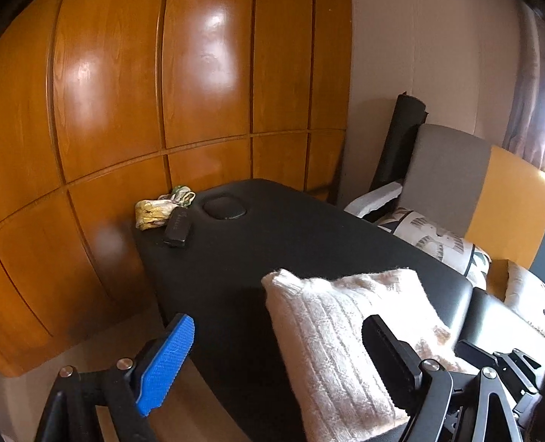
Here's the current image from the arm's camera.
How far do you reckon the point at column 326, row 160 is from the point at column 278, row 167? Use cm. 40.3 cm.
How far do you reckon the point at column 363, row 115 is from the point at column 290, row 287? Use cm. 130.8 cm.
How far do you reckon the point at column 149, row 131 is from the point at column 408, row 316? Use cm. 88.1 cm.
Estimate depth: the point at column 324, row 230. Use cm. 60.0 cm.
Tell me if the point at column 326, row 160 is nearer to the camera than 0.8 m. No.
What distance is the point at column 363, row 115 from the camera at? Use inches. 48.9 in.
